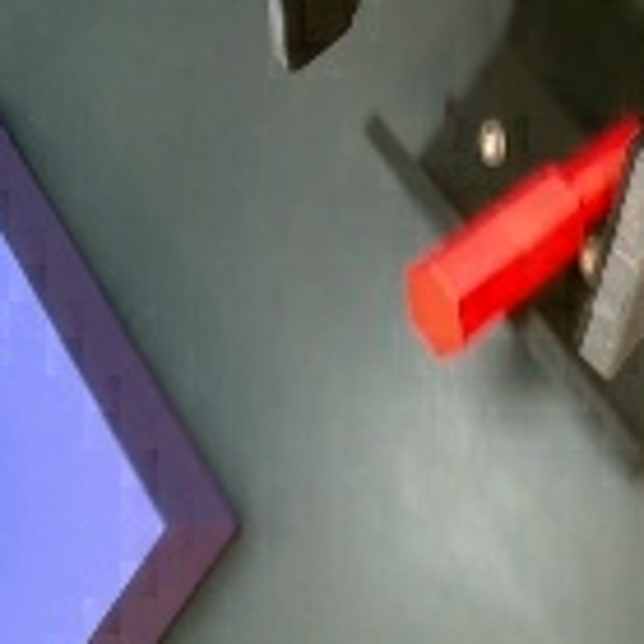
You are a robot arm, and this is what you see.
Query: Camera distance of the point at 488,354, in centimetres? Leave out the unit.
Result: 26.8
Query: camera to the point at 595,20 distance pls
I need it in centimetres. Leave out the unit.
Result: 23.8
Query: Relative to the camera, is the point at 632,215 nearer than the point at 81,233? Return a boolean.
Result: True
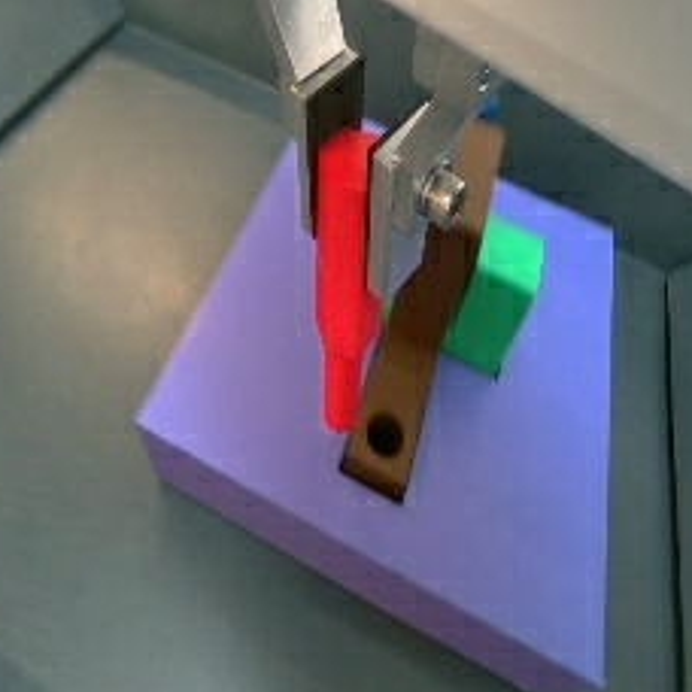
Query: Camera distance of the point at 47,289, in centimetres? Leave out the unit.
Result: 31.7
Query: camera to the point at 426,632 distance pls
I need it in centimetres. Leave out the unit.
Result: 25.0
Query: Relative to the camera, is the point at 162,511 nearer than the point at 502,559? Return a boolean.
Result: False
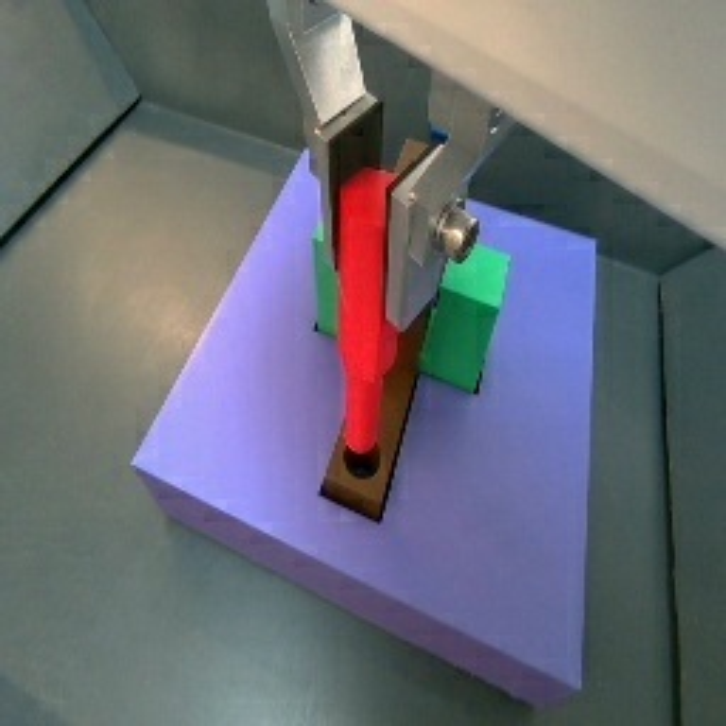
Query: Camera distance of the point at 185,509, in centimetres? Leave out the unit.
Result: 24.6
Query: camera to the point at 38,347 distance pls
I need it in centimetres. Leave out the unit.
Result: 33.1
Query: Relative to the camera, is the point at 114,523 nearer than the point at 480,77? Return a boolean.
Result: False
